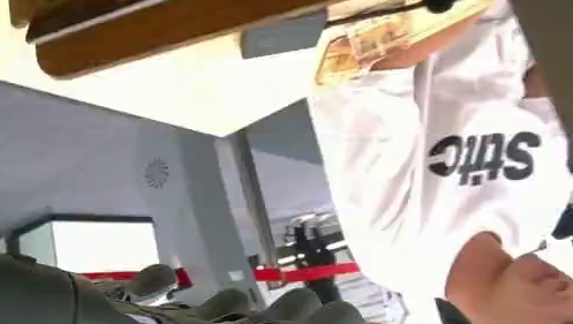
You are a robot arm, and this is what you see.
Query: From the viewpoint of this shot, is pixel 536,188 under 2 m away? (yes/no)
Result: yes
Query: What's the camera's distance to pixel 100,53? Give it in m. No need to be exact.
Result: 0.16 m
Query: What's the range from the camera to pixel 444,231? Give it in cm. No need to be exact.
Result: 79 cm
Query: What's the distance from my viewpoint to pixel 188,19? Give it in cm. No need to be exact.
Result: 16 cm
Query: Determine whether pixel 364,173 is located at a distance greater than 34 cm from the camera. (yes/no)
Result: yes
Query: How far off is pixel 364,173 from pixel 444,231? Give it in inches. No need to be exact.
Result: 7 in
